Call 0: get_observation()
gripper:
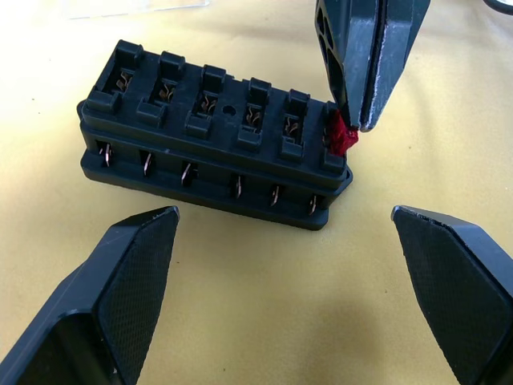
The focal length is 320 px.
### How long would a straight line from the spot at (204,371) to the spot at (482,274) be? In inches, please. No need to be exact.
3

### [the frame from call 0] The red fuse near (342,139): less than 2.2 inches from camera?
No.

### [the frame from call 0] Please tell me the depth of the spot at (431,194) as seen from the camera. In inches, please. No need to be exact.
5

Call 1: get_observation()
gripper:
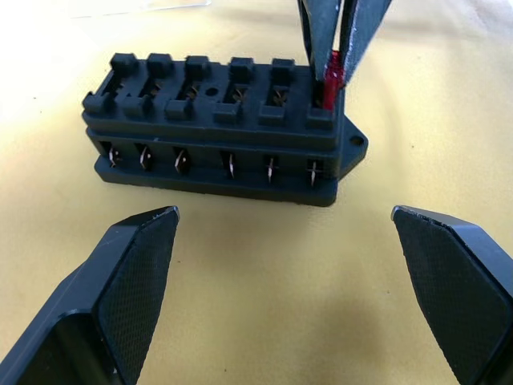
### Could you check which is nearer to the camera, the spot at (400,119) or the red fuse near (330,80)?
red fuse near (330,80)

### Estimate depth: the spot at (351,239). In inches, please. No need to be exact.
5

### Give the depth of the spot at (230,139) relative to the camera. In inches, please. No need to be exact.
5

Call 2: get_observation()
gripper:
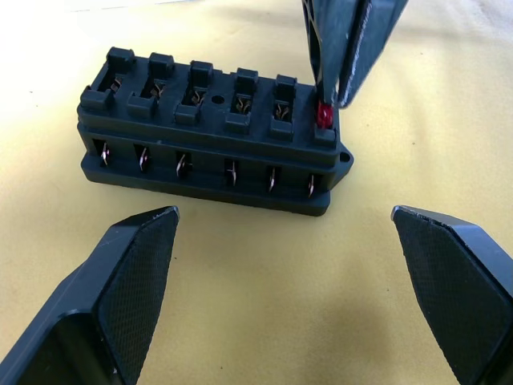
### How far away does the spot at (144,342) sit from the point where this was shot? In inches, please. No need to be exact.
3

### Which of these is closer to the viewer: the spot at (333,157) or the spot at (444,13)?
spot at (333,157)

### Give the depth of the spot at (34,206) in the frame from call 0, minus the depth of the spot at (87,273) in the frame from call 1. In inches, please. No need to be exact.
2

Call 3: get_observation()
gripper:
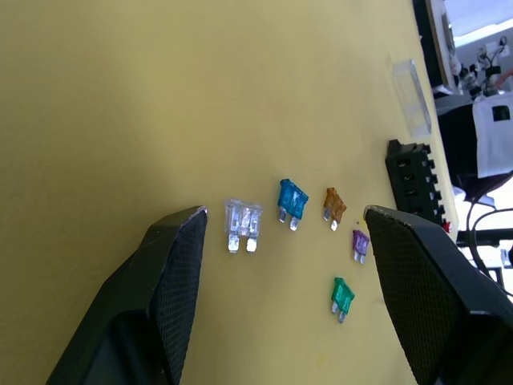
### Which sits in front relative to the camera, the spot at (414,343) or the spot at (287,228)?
spot at (414,343)

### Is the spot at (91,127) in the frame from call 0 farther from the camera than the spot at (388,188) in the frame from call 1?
No.

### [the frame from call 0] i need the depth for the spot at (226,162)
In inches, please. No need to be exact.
4

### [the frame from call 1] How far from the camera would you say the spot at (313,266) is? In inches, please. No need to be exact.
4

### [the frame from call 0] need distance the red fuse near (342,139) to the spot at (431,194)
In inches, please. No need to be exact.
2

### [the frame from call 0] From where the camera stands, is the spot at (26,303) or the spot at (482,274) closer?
spot at (482,274)

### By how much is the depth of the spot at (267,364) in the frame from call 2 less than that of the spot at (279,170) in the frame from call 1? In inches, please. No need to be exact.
1

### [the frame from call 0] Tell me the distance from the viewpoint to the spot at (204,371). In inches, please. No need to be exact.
4

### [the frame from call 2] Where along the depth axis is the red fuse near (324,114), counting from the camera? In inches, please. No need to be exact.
4

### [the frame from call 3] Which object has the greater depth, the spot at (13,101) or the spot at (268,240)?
spot at (268,240)

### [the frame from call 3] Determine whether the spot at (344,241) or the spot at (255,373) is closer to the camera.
spot at (255,373)

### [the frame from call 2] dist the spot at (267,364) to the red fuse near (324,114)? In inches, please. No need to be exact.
3

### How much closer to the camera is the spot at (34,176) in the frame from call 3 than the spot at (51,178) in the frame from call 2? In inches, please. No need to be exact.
2

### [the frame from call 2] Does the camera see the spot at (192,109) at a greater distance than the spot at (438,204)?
No.

